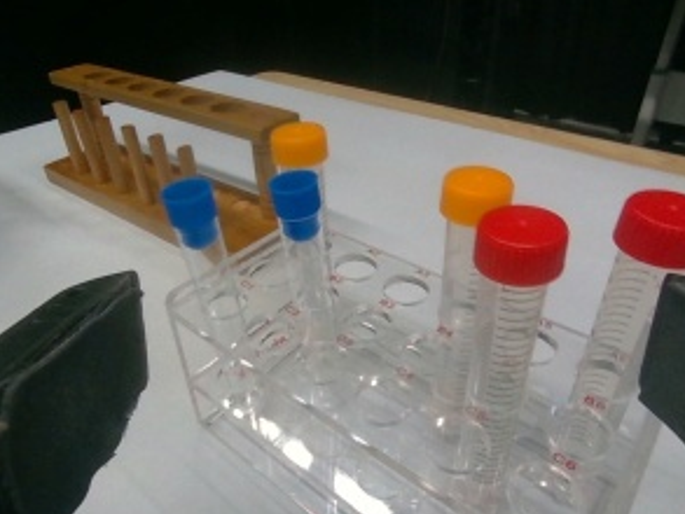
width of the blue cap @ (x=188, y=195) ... 1.4 centimetres
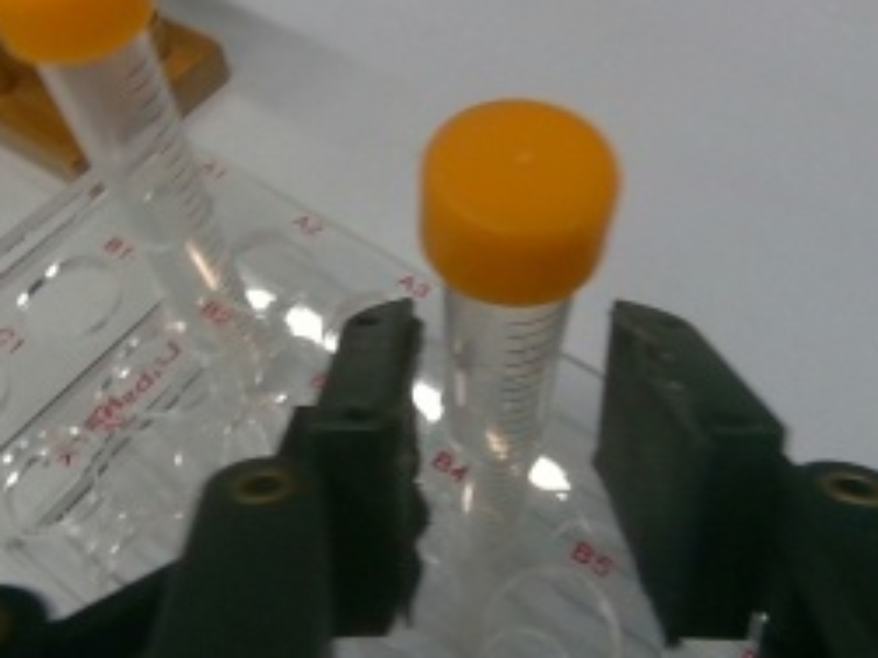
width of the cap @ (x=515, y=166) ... 1.9 centimetres
